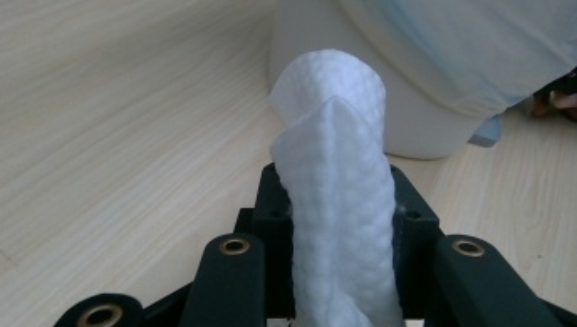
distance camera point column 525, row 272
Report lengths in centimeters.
Roughly 23.8 cm from the viewpoint.

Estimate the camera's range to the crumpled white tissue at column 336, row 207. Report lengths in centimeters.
The camera is 7.6 cm from the crumpled white tissue at column 336, row 207.

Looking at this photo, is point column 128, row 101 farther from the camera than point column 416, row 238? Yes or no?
yes

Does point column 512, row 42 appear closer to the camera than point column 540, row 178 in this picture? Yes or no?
yes

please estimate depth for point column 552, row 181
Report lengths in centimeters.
I'd estimate 30.2 cm.

